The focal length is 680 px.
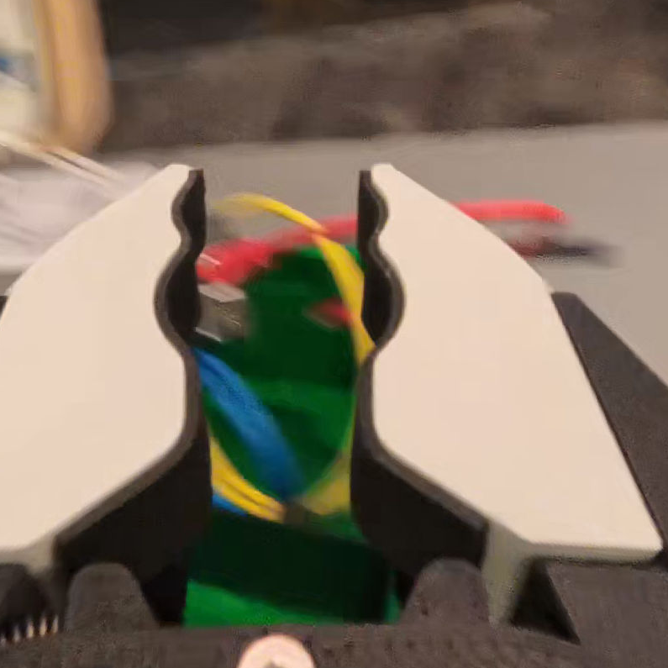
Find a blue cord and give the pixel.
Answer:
[248, 416]

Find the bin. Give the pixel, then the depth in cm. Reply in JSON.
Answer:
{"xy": [291, 381], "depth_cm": 43.8}

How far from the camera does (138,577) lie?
0.256 ft

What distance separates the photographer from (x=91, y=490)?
2.78 inches

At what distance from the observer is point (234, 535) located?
1.005 ft

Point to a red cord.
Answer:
(510, 211)

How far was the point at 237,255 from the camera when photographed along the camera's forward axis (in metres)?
0.272

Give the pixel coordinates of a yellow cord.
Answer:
[339,268]

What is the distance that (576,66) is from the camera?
7.069ft

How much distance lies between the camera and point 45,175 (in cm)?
72.8

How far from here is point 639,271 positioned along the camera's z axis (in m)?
0.454
